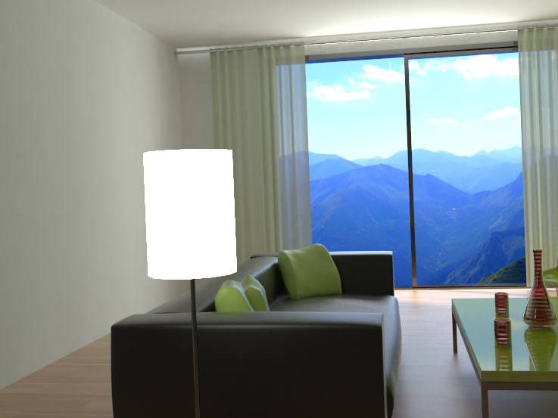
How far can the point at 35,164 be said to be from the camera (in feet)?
14.4

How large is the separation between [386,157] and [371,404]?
35.8 feet

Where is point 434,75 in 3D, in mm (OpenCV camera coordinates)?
(2986, -2563, 12775)

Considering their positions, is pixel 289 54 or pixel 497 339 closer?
pixel 497 339

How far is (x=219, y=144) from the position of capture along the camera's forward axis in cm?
707

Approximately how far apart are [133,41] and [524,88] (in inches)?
148

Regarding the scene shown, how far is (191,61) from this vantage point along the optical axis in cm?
723

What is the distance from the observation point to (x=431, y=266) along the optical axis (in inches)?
510

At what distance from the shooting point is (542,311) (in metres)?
3.34

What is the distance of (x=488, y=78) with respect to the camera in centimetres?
1250

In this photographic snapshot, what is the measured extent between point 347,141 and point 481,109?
2.59 metres

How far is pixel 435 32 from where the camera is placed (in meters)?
6.75

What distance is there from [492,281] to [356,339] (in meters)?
11.0

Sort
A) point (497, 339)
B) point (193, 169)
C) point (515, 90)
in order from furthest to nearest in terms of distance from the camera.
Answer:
1. point (515, 90)
2. point (497, 339)
3. point (193, 169)

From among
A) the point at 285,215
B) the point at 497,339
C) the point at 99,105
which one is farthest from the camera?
the point at 285,215

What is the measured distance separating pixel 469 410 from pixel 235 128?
444 cm

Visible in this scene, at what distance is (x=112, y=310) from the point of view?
5.46 meters

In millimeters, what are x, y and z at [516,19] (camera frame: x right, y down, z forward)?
(2282, -1824, 6339)

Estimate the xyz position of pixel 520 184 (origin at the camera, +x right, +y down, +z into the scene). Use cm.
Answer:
(450, -47, 1238)

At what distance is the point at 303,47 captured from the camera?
22.5 feet

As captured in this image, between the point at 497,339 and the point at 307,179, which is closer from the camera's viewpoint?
the point at 497,339

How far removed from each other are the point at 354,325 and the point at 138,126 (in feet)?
13.7
